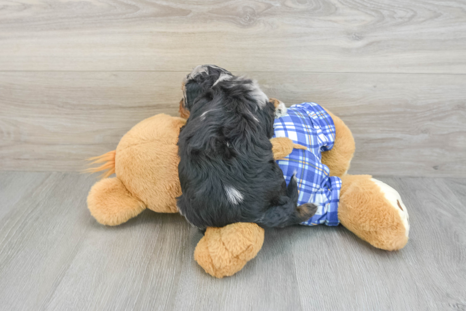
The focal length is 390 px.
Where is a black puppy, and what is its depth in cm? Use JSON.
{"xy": [231, 155], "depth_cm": 53.4}
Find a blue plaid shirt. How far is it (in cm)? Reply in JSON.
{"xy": [309, 159], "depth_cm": 60.6}
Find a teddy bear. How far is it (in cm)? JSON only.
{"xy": [291, 153], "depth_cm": 59.6}
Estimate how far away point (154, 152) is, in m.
0.62
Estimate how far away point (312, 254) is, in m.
0.60
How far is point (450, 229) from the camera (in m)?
0.65
